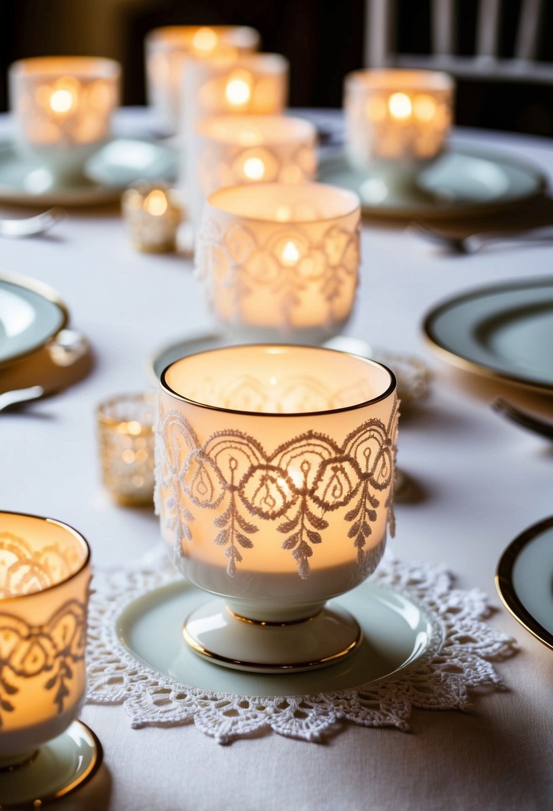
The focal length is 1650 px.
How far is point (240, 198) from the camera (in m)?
0.951
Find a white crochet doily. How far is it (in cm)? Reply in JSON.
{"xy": [314, 711], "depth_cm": 63.9}
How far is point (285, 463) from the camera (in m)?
0.639
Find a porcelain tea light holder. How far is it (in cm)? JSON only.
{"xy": [275, 495], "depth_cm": 64.3}
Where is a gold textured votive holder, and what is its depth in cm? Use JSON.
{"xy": [127, 447], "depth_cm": 81.3}
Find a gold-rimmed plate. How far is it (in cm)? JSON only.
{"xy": [442, 185], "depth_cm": 138.3}
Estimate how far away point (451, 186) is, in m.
1.383
